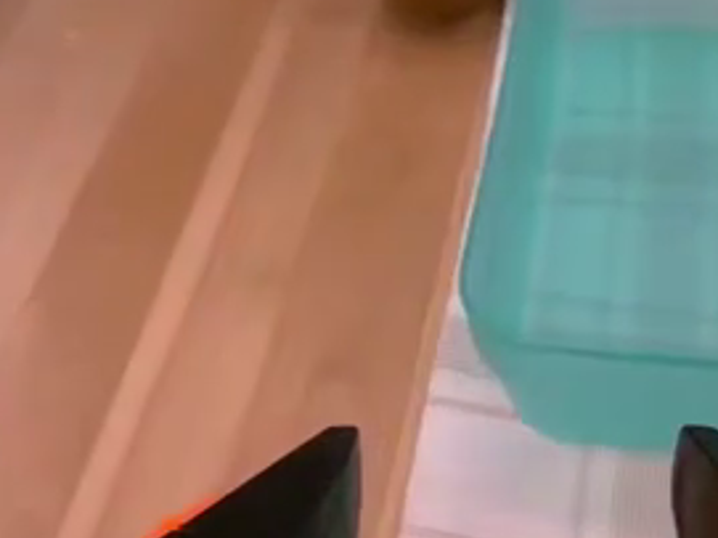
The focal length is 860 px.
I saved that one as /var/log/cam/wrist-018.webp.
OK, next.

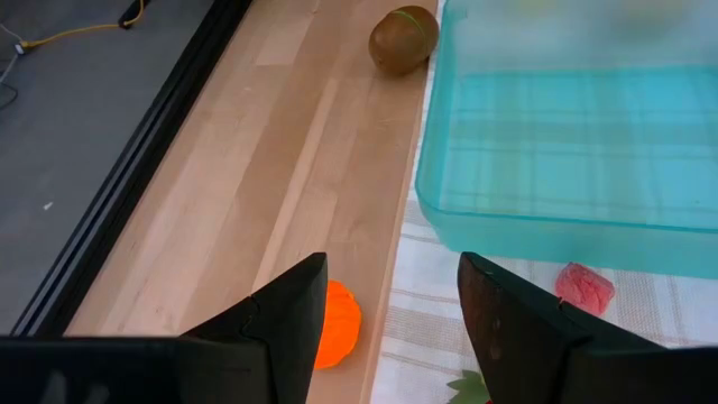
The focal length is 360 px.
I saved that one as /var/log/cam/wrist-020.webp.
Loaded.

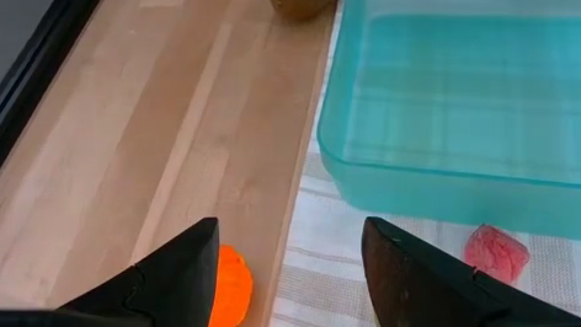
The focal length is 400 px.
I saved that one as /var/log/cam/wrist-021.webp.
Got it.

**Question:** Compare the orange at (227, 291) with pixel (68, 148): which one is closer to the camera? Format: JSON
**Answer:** {"answer": "orange at (227, 291)"}

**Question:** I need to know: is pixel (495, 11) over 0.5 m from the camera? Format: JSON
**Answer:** {"answer": false}

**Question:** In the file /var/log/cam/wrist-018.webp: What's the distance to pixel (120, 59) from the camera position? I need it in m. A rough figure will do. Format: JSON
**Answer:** {"answer_m": 0.37}

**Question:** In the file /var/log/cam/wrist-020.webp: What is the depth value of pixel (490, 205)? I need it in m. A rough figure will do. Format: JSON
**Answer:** {"answer_m": 0.25}

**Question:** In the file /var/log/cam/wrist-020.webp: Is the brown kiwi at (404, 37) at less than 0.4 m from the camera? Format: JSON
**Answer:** {"answer": true}

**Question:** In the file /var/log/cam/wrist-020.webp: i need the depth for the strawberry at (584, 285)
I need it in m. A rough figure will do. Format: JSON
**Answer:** {"answer_m": 0.19}

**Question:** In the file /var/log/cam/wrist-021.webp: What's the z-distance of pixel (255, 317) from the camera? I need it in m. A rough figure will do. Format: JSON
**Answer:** {"answer_m": 0.22}

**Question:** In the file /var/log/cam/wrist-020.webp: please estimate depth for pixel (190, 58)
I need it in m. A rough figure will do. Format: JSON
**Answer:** {"answer_m": 0.40}

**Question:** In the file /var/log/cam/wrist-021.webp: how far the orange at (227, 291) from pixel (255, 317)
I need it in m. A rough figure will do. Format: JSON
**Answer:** {"answer_m": 0.03}

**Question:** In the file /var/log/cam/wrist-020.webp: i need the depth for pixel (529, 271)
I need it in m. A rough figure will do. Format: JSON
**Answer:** {"answer_m": 0.22}

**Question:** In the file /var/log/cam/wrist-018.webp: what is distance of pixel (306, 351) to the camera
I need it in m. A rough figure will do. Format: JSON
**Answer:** {"answer_m": 0.27}

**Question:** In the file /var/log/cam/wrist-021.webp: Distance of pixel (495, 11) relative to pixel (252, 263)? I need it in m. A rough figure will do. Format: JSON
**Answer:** {"answer_m": 0.25}

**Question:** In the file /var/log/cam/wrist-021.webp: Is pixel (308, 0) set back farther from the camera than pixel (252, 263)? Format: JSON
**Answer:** {"answer": true}

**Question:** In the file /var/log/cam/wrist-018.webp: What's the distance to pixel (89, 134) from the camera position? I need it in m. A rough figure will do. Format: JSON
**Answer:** {"answer_m": 0.35}

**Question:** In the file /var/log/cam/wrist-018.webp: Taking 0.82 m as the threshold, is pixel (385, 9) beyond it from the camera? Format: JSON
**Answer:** {"answer": false}

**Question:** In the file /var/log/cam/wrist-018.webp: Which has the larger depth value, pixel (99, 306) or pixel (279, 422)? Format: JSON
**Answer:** {"answer": "pixel (99, 306)"}

